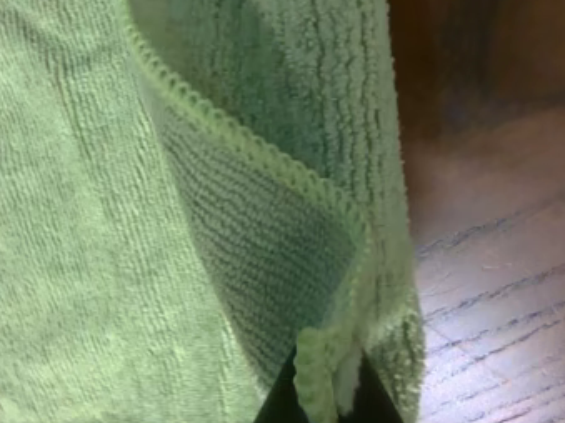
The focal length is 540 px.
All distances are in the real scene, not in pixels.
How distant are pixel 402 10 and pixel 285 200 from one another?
2.34 inches

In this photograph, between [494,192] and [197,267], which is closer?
[494,192]

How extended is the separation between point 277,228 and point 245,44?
5.0 centimetres

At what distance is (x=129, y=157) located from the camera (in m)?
0.158

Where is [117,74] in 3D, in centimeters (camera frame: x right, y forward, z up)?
(-4.6, 15.2, 3.9)

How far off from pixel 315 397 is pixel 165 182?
3.81 inches

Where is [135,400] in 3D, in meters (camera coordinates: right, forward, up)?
(-0.046, 0.178, -0.060)

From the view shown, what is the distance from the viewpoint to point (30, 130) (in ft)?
0.535

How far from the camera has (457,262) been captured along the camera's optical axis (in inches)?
5.84

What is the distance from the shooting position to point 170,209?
159 mm

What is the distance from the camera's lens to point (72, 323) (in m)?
0.177

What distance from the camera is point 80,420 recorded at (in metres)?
0.186

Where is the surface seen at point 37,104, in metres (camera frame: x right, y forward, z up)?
(-0.071, 0.160, 0.031)

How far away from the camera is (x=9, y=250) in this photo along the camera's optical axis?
0.576 ft

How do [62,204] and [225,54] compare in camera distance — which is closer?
[225,54]

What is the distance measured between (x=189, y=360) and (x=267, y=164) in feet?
0.257

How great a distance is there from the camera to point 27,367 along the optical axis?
18.5 cm

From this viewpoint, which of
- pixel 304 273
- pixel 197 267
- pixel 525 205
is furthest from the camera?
pixel 197 267

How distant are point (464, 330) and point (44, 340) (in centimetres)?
13.1

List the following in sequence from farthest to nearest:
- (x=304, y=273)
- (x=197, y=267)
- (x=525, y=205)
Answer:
(x=197, y=267)
(x=525, y=205)
(x=304, y=273)

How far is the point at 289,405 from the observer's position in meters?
0.073

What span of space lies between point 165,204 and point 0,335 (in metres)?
0.076

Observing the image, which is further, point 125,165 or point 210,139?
point 125,165
